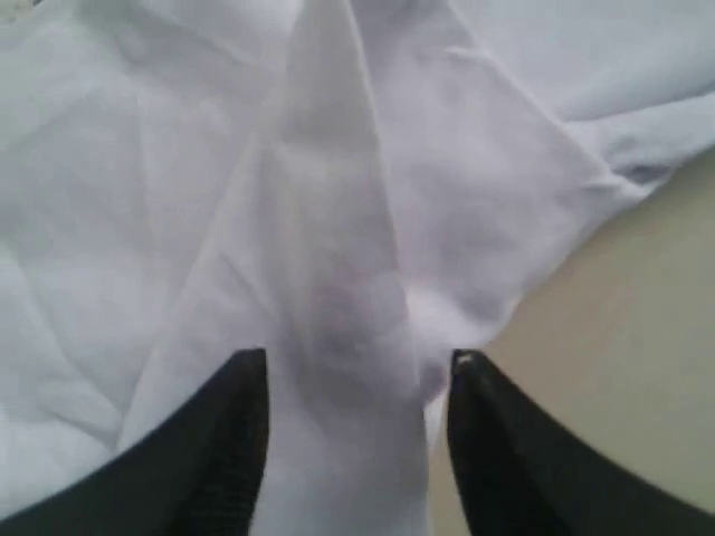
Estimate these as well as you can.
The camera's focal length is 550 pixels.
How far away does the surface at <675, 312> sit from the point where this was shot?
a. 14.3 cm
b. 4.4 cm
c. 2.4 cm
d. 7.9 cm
a

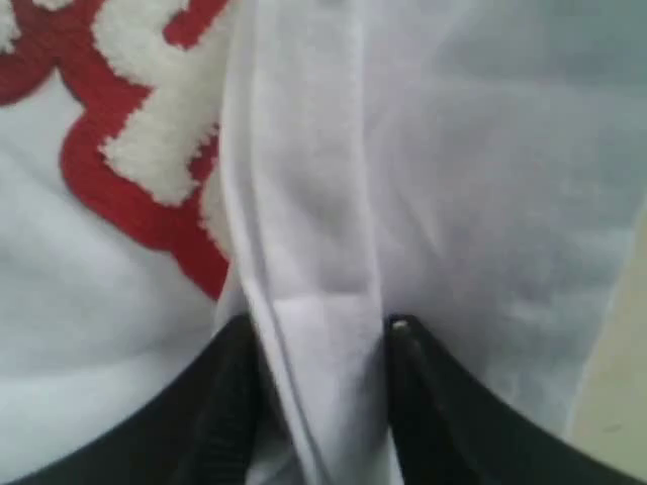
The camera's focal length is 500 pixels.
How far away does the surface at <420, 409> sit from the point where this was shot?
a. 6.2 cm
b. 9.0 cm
b

